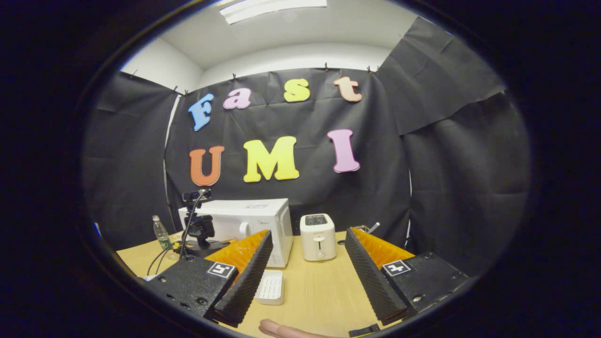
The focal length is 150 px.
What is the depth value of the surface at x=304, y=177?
around 91.9 cm
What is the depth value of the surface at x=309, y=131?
around 95.3 cm
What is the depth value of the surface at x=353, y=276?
around 35.4 cm
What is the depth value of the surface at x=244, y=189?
around 92.0 cm
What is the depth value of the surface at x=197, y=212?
around 47.2 cm
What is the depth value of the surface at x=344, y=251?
around 54.4 cm
